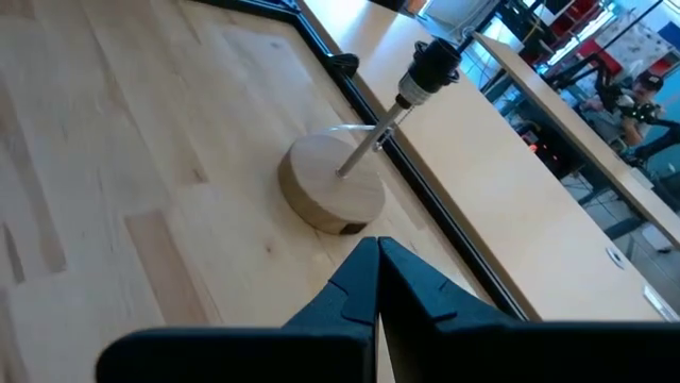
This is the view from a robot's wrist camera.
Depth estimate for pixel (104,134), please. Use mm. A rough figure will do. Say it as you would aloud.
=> three hundred twenty-six millimetres
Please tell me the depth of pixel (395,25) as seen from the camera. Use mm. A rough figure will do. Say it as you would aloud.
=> one thousand one hundred ninety-nine millimetres
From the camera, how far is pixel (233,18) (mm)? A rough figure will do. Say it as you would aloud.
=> five hundred eighty-seven millimetres
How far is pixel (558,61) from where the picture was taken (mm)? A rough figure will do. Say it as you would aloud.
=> three thousand two hundred forty millimetres
